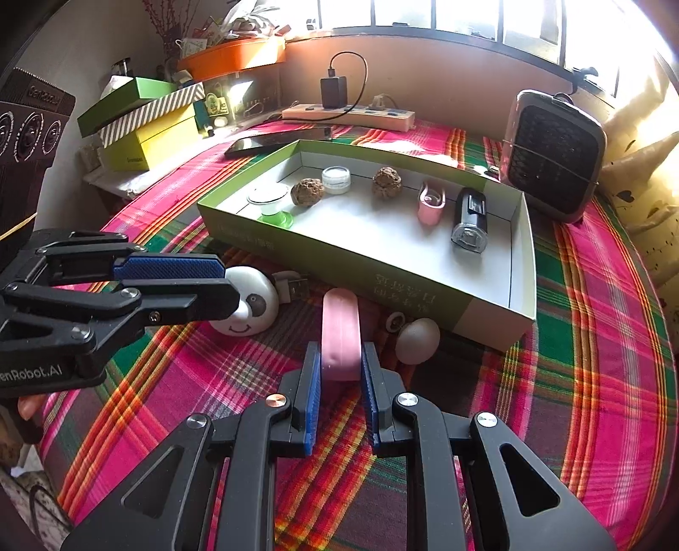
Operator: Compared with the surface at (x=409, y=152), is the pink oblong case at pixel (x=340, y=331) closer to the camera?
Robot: Yes
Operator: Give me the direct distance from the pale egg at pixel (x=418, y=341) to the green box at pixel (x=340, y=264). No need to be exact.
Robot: 6 centimetres
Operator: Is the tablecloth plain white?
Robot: No, it is plaid.
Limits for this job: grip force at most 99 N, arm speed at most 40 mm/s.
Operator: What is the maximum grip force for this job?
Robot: The maximum grip force is 99 N.
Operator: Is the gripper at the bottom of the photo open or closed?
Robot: Closed around an object
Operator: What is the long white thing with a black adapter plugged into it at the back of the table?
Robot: It is a power strip.
